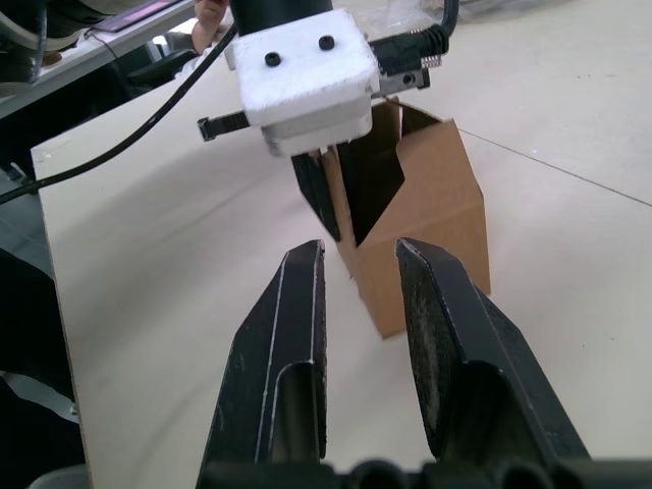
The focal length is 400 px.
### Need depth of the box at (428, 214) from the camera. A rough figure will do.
About 19 cm

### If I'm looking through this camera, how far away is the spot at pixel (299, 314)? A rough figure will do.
About 7 cm

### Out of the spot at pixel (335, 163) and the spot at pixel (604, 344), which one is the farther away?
The spot at pixel (604, 344)

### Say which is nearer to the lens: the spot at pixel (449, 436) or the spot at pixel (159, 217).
The spot at pixel (449, 436)

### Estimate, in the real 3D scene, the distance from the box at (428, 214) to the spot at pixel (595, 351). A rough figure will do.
About 12 cm

